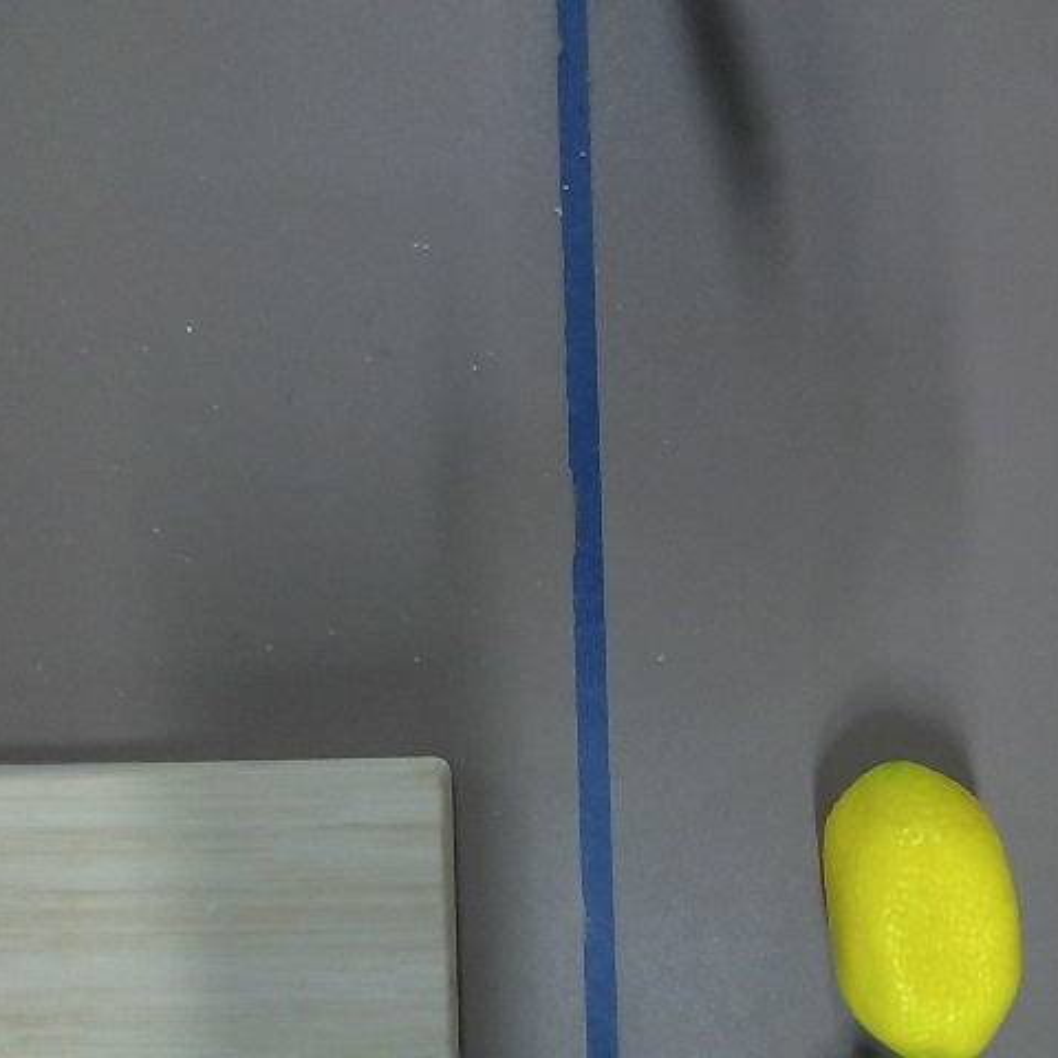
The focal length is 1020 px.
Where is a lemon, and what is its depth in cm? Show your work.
Position in the image: (922, 909)
Edges: (828, 920), (1015, 901)
Size in the image = sqrt((1015 - 828)**2 + (920 - 901)**2) = 188 px
Physical size ~ 5.3 cm
Distance from the camera = focal length * physical size / size in the image = 1020 * 5.3 / 188 = 28.8 cm
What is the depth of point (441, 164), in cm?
32.7
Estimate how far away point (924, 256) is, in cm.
32.8
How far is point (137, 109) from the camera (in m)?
0.327
